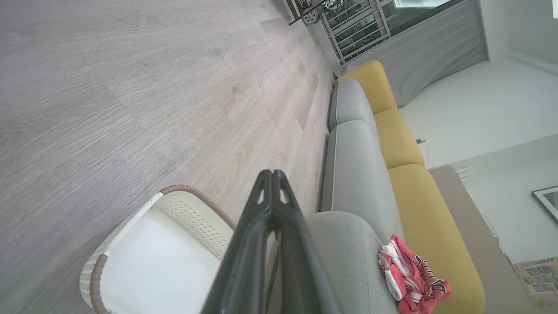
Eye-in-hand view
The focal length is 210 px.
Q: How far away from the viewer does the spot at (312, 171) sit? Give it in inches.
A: 54.6 inches
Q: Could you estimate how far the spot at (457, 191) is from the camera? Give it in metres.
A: 1.794 metres
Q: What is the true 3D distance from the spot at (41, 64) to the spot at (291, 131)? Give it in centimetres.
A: 108.2 centimetres
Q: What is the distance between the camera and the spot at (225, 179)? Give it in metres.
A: 0.713 metres
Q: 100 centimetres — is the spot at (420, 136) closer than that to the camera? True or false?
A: false
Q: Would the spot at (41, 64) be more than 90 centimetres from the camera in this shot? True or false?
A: false
